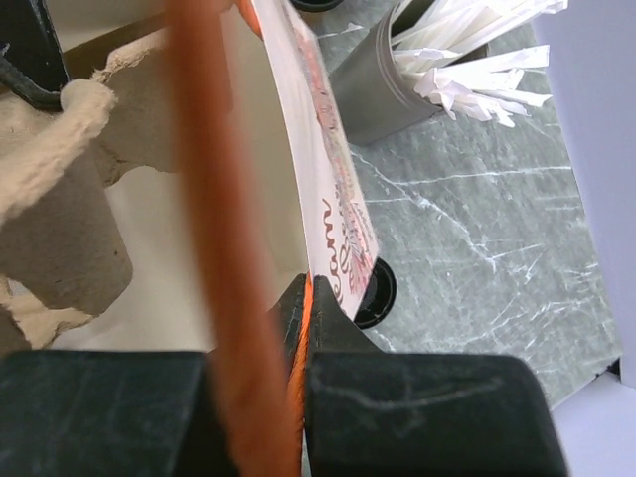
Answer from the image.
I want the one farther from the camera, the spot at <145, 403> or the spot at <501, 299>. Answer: spot at <501, 299>
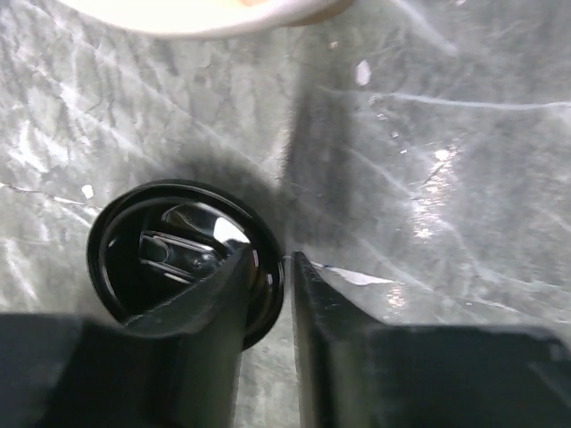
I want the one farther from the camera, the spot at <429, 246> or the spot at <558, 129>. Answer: spot at <429, 246>
